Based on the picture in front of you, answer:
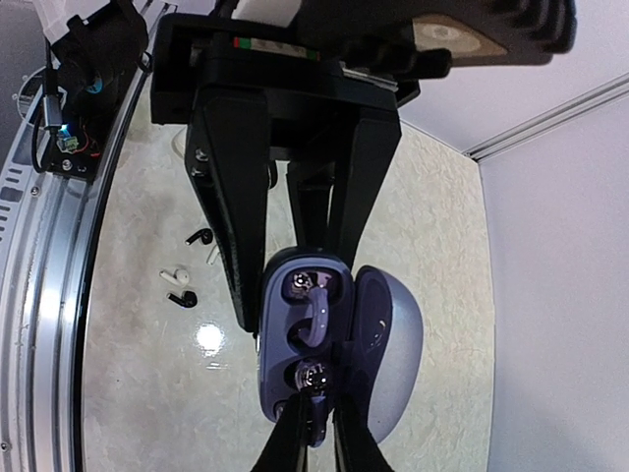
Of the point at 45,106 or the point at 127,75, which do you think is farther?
the point at 127,75

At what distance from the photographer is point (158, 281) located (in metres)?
0.33

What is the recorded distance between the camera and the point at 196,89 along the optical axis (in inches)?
3.85

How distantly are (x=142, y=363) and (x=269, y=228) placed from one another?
0.720ft

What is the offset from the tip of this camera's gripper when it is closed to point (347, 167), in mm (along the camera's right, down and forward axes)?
(9, -75, 16)

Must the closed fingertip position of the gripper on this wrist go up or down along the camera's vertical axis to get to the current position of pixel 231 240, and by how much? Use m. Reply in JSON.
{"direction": "up", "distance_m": 0.051}

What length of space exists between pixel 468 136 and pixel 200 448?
0.79m

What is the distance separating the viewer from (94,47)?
0.678 feet

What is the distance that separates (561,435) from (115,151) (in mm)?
846

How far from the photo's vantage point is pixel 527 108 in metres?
0.58

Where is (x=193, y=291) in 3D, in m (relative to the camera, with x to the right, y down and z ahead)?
(-0.132, 0.061, 0.340)

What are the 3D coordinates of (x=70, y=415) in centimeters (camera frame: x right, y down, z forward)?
(-25.0, 18.4, 24.2)

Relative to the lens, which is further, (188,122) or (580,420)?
(580,420)

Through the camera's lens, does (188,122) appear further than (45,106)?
No

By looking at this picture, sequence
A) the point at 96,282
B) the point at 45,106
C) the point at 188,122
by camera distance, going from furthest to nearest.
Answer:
the point at 96,282 → the point at 45,106 → the point at 188,122

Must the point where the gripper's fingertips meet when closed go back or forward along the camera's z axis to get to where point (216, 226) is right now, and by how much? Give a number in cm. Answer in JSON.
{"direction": "forward", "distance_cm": 3.3}

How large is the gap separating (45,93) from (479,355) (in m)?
0.75

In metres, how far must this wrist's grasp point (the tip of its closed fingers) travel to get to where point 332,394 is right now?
0.006

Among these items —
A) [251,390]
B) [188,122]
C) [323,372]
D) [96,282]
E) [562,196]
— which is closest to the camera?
[323,372]

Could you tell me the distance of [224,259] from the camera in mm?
125

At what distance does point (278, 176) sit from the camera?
43.6 cm

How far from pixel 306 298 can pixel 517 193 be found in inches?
28.50

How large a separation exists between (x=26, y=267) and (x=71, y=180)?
0.353 ft

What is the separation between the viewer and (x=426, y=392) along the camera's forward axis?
0.48 metres

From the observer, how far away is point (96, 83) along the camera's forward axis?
231 mm

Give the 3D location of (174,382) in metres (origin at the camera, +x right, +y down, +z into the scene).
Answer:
(-0.150, 0.156, 0.310)

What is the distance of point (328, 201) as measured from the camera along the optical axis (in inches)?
5.69
